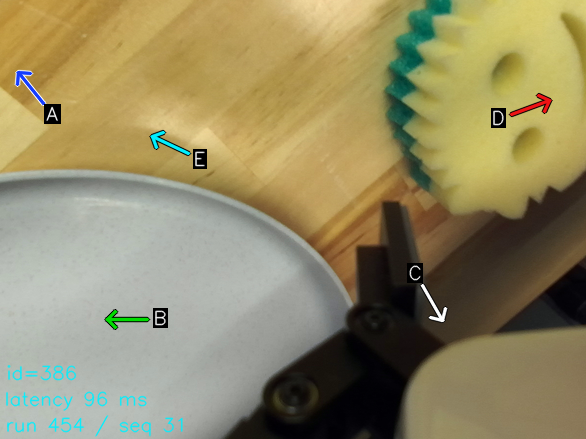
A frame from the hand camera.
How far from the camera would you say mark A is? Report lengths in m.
0.173 m
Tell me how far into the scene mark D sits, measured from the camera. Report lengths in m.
0.194 m
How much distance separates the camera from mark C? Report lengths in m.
0.296 m
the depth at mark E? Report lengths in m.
0.195 m
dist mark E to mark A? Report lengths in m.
0.045 m
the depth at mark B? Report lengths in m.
0.222 m
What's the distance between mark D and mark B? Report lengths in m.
0.202 m
